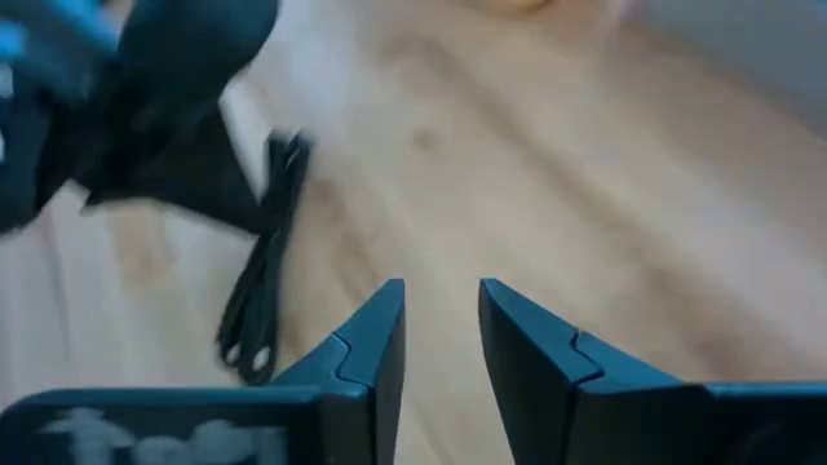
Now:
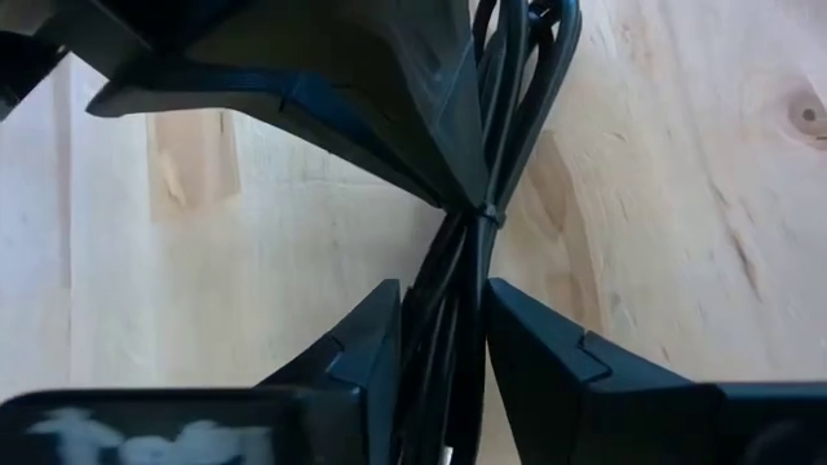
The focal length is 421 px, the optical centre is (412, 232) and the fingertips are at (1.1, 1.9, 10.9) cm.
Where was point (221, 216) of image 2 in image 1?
[167, 278]
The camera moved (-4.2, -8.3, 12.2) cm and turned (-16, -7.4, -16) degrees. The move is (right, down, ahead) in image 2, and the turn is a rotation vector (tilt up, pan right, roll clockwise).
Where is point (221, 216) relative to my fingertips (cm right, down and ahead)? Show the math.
In image 1: (167, 278)
Lens distortion: small
Corrected for the turn = (167, 278) rotated by (16, 7.4, 16) degrees = (242, 102)
Parallax in y = 102 - 216 = -114 px
Pixels from centre = 102 - 232 = -130 px
Depth = (focal length * move down - pixels from centre * move ahead) / parallax = (421 * (-8.3) - (-130) * 12.2) / (-114) = (-3494.3 - (-1586)) / (-114) = -1908.3 / (-114) = 16.7 cm
Right of the camera = (x - centre x) * depth / focal length = (221 - 412) * 16.7 / 421 = -7.6 cm
Down from the camera = (y - centre y) * depth / focal length = (216 - 232) * 16.7 / 421 = -0.6 cm
Offset = (right, down, depth) - fingertips = (-7.6, -0.6, 16.7) - (1.1, 1.9, 10.9) = (-8.7, -2.5, 5.8) cm
Between the fingers? no
